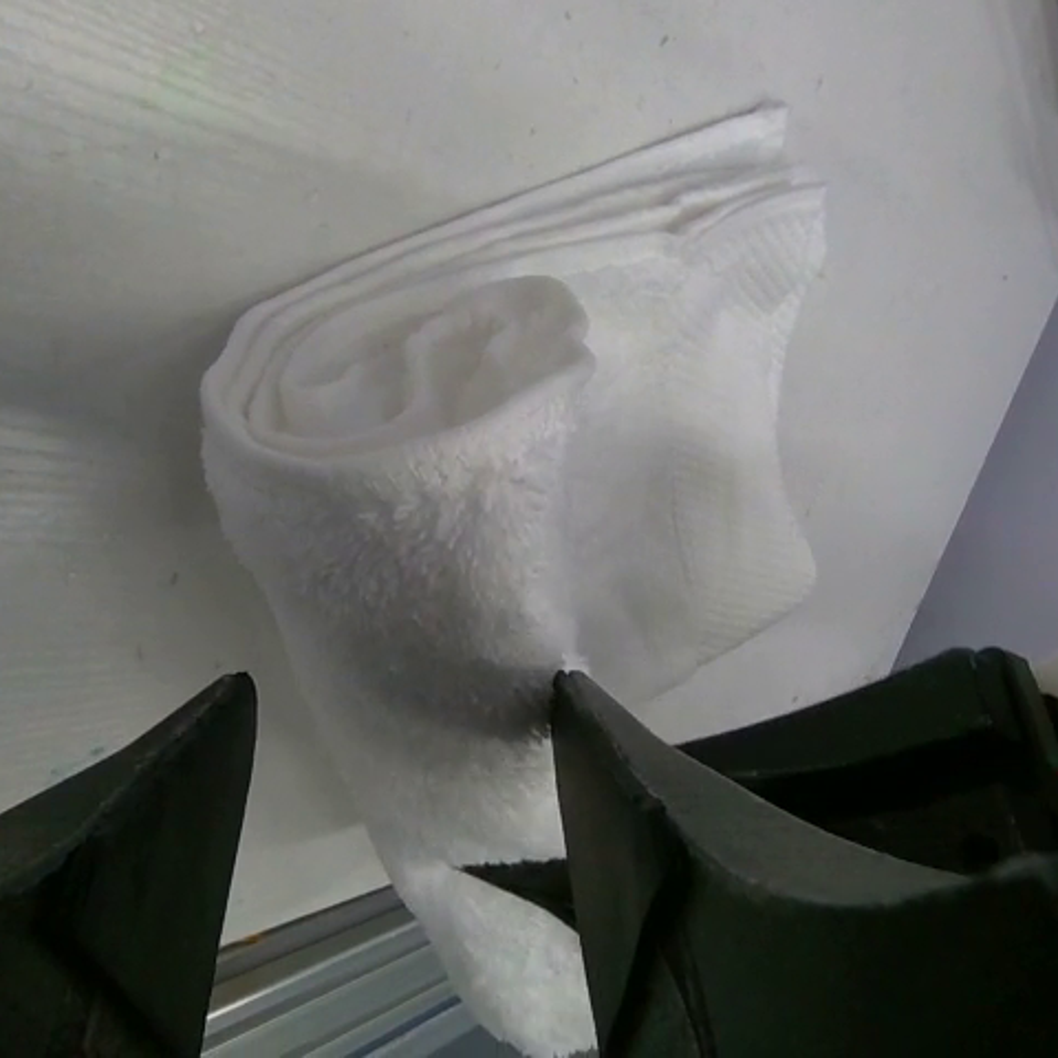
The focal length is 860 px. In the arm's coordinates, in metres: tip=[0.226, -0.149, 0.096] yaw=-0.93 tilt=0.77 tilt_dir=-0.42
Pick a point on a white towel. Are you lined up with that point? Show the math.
White towel: pixel (483, 486)
Where the gripper would land if lowered straight down: (355, 639)
Gap right in the picture: about 0.018 m
Gap up in the picture: about 0.030 m
Picture right, in the arm's axes = (cos(yaw), sin(yaw)) = (cos(-0.93), sin(-0.93)) = (0.598, -0.802)
Picture up, in the arm's axes = (-sin(yaw), cos(yaw)) = (0.802, 0.598)
Move = gap right * picture right + gap up * picture up = 0.018 * (0.598, -0.802) + 0.030 * (0.802, 0.598) = (0.035, 0.004) m
Target = tip + move = (0.226, -0.149) + (0.035, 0.004) = (0.261, -0.145) m
Length of the move = sqrt(0.035^2 + 0.004^2) = 0.035 m
Lined up (within 0.02 m)? 0.035 >= 0.02, so no
